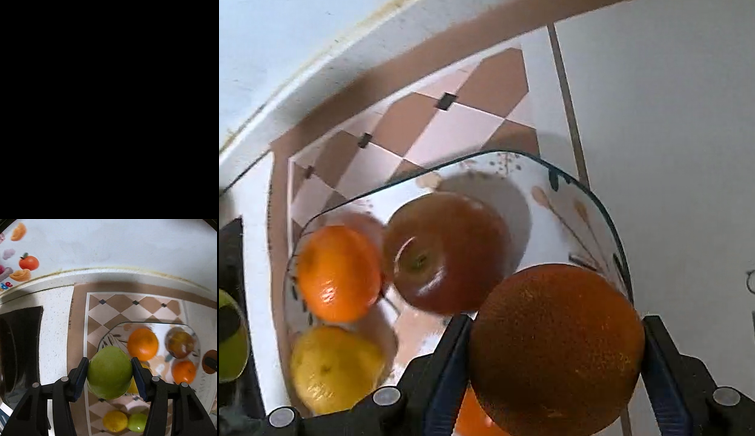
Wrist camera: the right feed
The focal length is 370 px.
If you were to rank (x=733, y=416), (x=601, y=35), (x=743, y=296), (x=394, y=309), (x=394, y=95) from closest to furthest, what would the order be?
(x=733, y=416), (x=743, y=296), (x=601, y=35), (x=394, y=309), (x=394, y=95)

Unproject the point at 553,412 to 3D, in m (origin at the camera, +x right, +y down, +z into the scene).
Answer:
(0.015, 0.050, 0.085)

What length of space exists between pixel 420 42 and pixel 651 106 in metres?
0.187

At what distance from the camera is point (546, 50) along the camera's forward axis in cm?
22.1

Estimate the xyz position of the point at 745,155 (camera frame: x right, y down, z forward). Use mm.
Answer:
(130, -33, 156)

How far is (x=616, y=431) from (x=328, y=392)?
16.9cm

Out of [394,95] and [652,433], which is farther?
[394,95]

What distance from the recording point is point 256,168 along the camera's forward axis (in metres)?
0.406

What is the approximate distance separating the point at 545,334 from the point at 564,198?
0.101 meters

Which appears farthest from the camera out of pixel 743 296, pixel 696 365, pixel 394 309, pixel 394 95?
pixel 394 95

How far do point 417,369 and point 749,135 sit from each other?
18.5cm

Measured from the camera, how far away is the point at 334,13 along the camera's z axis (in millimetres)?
237

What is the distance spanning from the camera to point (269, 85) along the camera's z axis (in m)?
0.301

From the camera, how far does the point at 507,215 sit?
0.685 ft

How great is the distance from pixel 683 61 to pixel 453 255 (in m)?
0.163

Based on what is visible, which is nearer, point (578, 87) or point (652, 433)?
point (652, 433)

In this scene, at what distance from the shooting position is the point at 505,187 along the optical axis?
0.667 ft

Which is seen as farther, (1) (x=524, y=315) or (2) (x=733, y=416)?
(1) (x=524, y=315)

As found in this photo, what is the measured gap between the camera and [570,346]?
86 mm

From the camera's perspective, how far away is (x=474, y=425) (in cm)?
15.6

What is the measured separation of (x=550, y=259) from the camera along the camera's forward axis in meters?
0.194

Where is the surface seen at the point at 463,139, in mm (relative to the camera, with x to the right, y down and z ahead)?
(-16, -51, 243)

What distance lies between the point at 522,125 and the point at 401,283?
0.117 m
